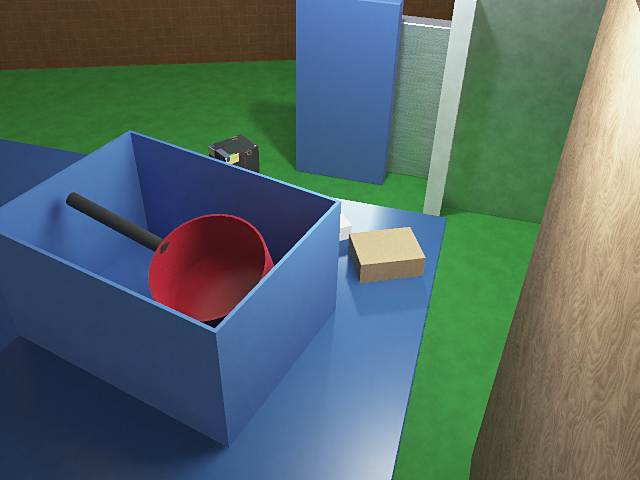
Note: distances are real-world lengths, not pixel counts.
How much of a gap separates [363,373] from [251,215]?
30.4 cm

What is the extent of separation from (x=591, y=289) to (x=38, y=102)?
126.23 inches

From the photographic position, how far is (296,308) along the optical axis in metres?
0.894

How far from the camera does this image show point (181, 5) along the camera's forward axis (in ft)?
11.479

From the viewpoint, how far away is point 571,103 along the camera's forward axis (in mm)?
2221

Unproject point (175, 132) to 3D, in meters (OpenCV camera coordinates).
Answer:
(-0.698, -0.519, 3.064)

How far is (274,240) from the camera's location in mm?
1023

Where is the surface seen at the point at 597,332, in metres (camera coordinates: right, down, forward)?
(0.283, 0.094, 0.648)

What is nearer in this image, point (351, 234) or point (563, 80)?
point (351, 234)

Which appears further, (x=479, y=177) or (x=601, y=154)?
(x=479, y=177)

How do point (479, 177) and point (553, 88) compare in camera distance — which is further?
point (479, 177)

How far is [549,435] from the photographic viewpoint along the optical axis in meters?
0.782

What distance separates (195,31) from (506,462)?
313.3 centimetres

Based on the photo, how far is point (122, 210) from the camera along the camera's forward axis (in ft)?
3.616

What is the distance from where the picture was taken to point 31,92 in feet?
11.047

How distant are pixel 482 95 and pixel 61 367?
71.18 inches

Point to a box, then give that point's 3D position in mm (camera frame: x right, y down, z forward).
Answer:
[385,254], at (113, 25, 1099)

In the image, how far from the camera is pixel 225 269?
3.198 ft
